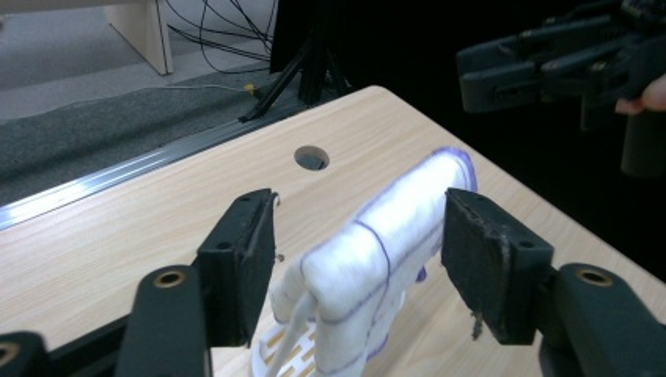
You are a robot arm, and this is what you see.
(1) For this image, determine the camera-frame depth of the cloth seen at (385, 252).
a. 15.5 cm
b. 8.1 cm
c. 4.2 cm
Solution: a. 15.5 cm
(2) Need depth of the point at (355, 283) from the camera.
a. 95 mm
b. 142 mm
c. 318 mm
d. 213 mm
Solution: b. 142 mm
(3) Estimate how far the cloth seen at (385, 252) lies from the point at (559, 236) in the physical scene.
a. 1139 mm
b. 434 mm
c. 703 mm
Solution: b. 434 mm
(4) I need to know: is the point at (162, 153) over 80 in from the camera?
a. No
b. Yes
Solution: a. No
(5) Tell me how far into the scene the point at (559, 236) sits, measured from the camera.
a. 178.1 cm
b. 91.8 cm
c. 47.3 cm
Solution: c. 47.3 cm
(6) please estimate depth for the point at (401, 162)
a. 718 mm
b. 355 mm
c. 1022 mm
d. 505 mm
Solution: d. 505 mm
